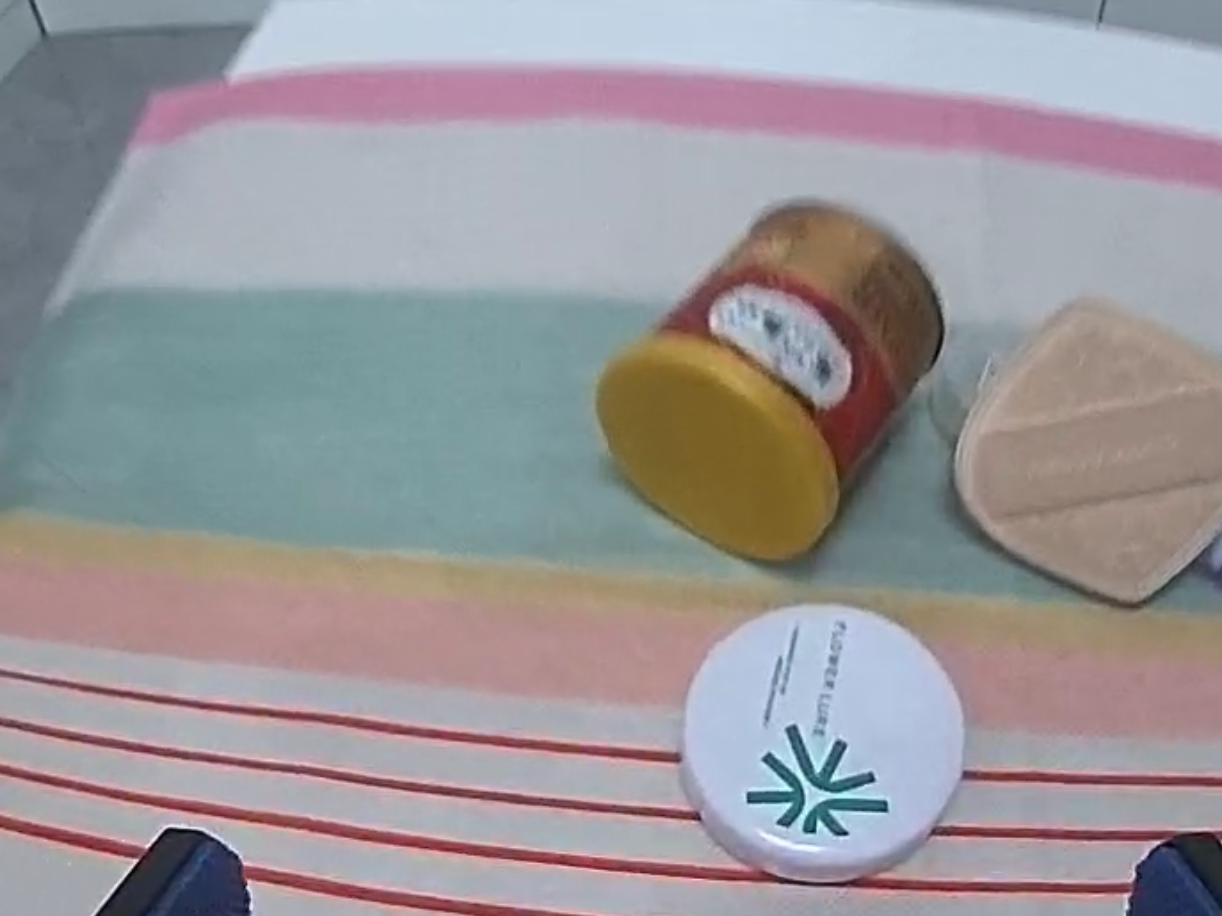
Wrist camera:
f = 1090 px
> Is the white round compact too wide for the fingers, given they open to 3.5cm? Write 1 for yes and 0 for no.
1
> To reach the beige powder puff in this image, which way should the white round compact go vertically?
up
> Quick one: in the image, is the beige powder puff right of the white round compact or left of it?
right
